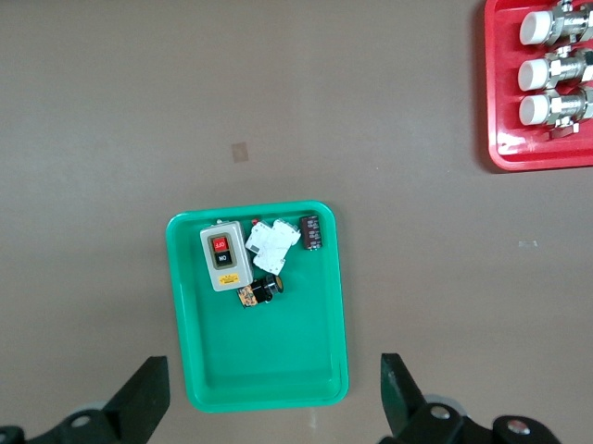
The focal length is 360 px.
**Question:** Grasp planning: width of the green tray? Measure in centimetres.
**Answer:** 26.3

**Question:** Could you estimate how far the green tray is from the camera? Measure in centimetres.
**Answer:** 60.1

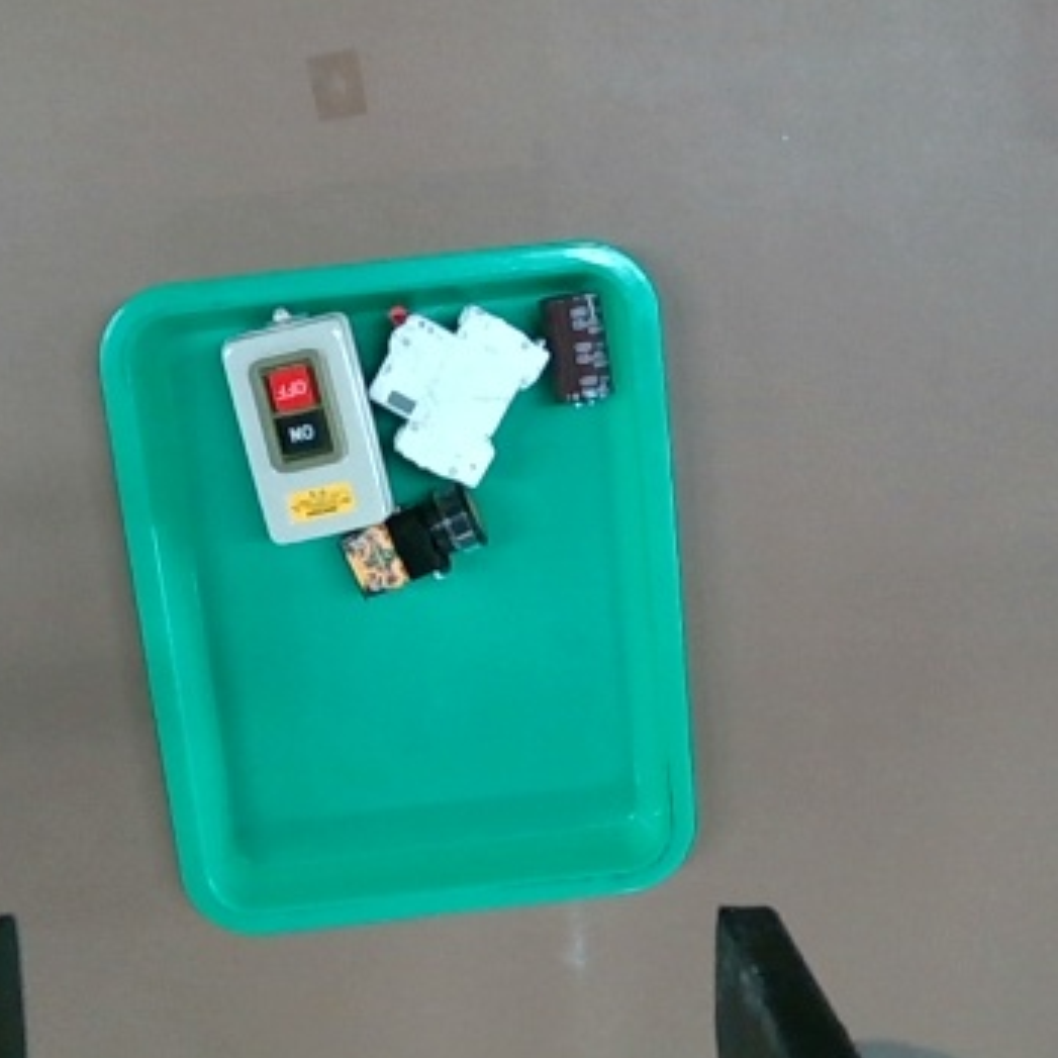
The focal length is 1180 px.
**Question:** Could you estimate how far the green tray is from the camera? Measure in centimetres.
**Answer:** 61.3

